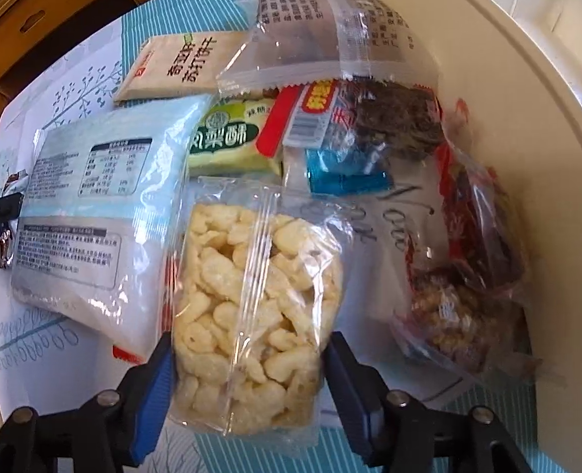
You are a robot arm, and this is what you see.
The range from the camera to point (326, 89) is 5 inches.
The camera depth at point (461, 128) is 4 inches.
From the viewpoint of this photo, point (286, 293) is 4 inches away.
The estimated depth of point (121, 322) from the camera is 4 inches.
In camera coordinates, point (456, 219) has a depth of 4 inches.
Judging by eye, point (466, 264) is 4 inches from the camera.
Seen from the camera, point (355, 197) lies at a depth of 6 inches.
